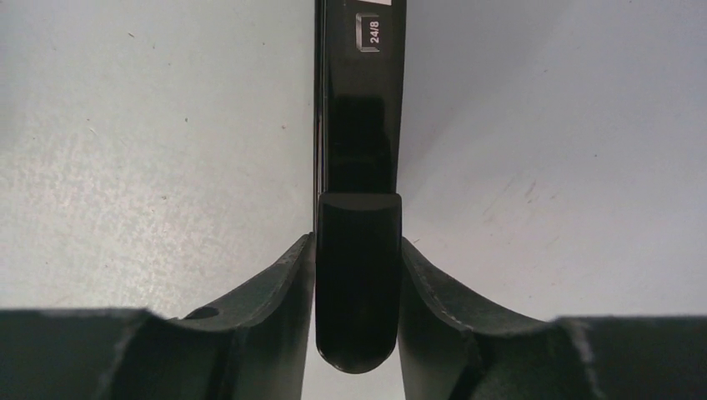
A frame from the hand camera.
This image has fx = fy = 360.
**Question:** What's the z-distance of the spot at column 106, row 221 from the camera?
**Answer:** 6.8 inches

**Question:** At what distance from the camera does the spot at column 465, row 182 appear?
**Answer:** 6.8 inches

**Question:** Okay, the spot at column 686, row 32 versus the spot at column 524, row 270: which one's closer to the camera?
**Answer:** the spot at column 686, row 32

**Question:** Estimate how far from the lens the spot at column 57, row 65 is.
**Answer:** 5.6 inches

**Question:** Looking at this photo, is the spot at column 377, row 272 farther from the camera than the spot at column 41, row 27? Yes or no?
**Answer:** no

